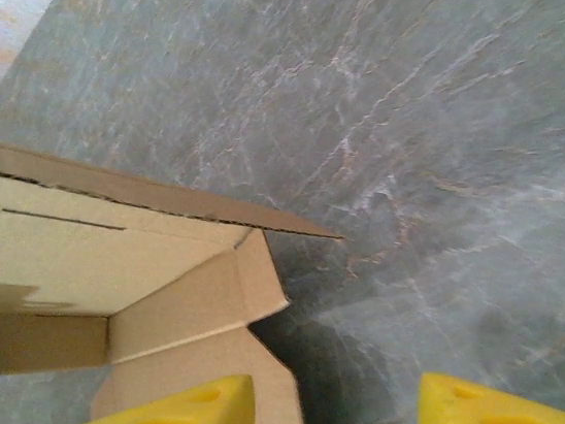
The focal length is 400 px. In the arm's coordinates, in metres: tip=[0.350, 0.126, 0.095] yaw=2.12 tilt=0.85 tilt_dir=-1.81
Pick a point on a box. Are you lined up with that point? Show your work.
Box: pixel (191, 258)
Going straight down, the gripper lands at: (464, 349)
Offset right in the image ~ -0.119 m
Offset up in the image ~ 0.038 m
Image right, in the arm's axes = (cos(yaw), sin(yaw)) = (cos(2.12), sin(2.12)) = (-0.522, 0.853)
Image up, in the arm's axes = (-sin(yaw), cos(yaw)) = (-0.853, -0.522)
Move = offset right * image right + offset up * image up = -0.119 * (-0.522, 0.853) + 0.038 * (-0.853, -0.522) = (0.030, -0.121) m
New position = tip + move = (0.350, 0.126) + (0.030, -0.121) = (0.380, 0.005) m
Distance to move = sqrt(0.030**2 + (-0.121)**2) = 0.125 m
Lined up (within 0.02 m)? 0.125 >= 0.02, so no
